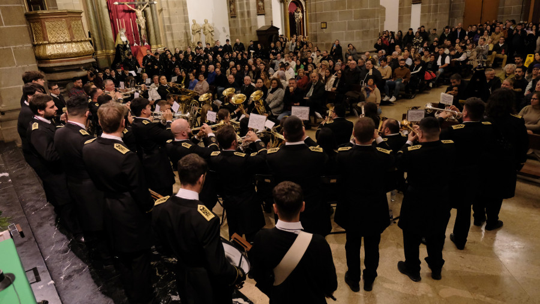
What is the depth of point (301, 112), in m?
5.770
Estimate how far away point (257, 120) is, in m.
4.758
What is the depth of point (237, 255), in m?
2.615
